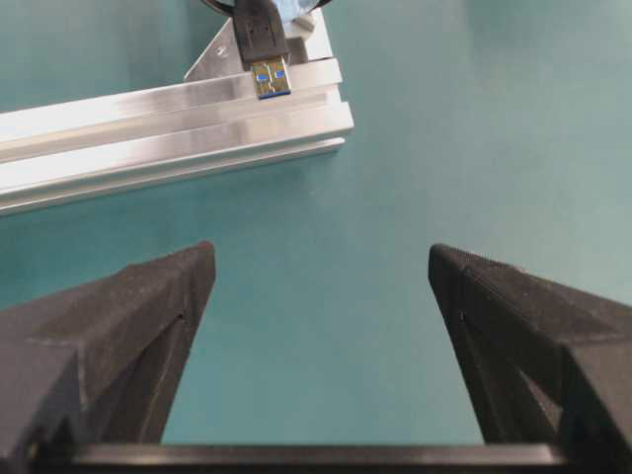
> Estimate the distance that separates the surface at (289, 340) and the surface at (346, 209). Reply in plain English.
About 0.061 metres.
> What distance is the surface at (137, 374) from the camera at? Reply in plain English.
It's about 0.133 metres away.
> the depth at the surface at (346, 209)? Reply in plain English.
0.271 metres, roughly.
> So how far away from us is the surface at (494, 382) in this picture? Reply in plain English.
Its depth is about 0.131 metres.
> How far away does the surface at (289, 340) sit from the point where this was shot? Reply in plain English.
Close to 0.257 metres.
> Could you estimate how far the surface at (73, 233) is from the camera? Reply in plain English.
It's 0.252 metres away.
